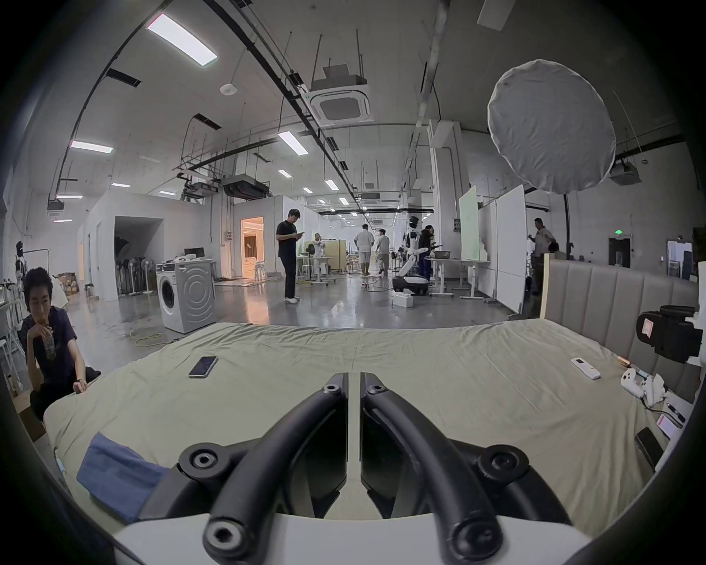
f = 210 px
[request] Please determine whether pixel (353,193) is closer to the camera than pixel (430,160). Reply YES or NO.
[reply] NO
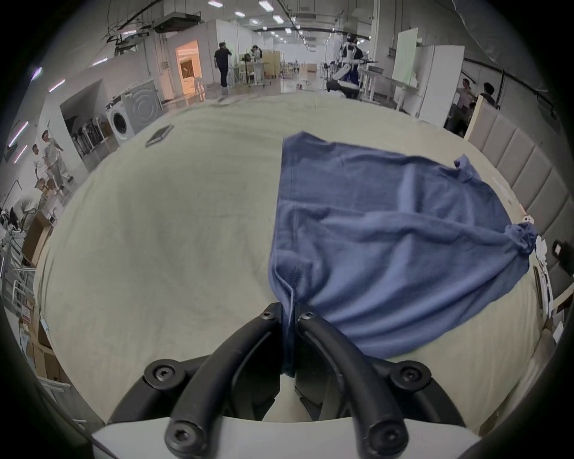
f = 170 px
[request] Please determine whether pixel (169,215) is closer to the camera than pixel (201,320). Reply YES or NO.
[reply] NO
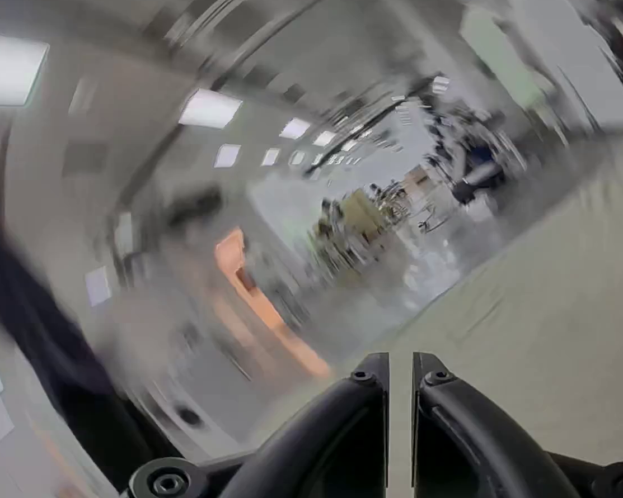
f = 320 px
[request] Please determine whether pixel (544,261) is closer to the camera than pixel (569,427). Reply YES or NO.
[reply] NO
